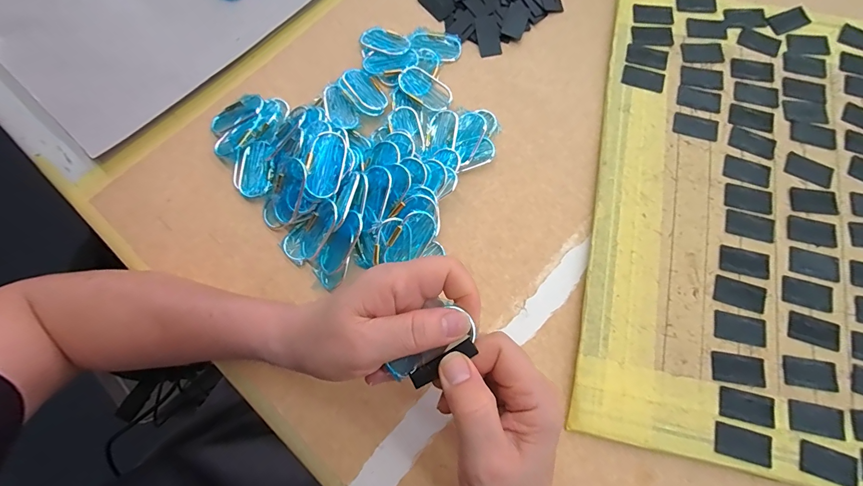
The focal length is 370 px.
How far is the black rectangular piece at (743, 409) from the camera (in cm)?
29.4
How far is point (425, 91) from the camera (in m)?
0.38
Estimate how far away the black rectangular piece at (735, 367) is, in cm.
30.4
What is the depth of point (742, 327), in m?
0.31
